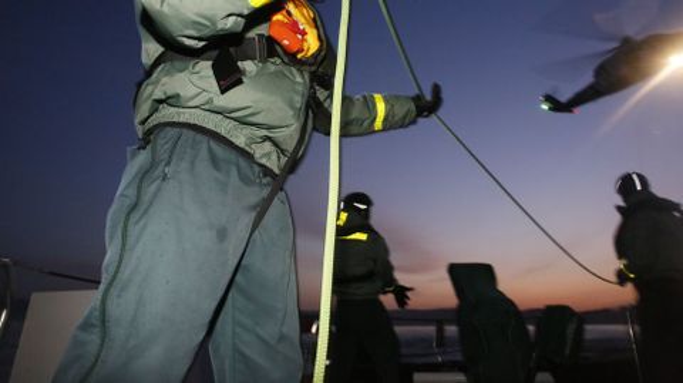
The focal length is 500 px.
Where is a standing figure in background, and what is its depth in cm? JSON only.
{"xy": [363, 296], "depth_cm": 391.8}
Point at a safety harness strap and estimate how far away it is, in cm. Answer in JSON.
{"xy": [236, 50], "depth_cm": 134.0}
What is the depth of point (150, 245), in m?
1.125
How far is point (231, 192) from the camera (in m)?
1.225
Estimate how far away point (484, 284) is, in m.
2.930
